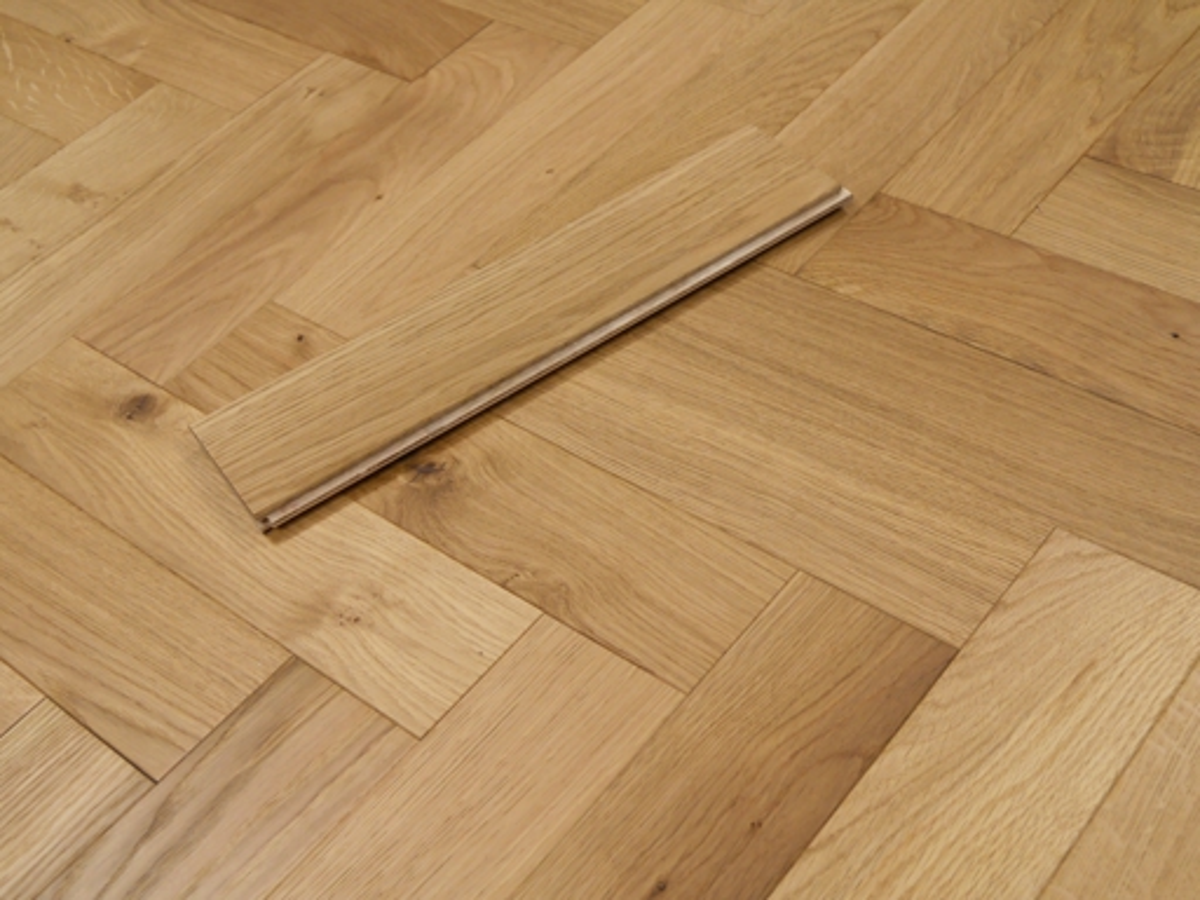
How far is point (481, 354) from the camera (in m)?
0.97
